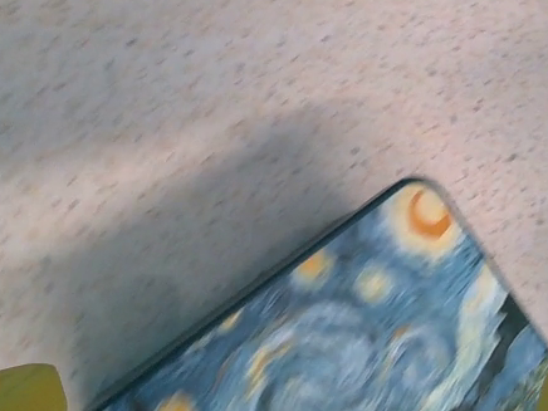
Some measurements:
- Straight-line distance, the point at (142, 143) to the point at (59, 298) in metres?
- 0.084 meters.
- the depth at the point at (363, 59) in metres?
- 0.294 meters.
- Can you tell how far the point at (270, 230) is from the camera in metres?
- 0.258 meters.
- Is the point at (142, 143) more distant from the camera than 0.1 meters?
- Yes.
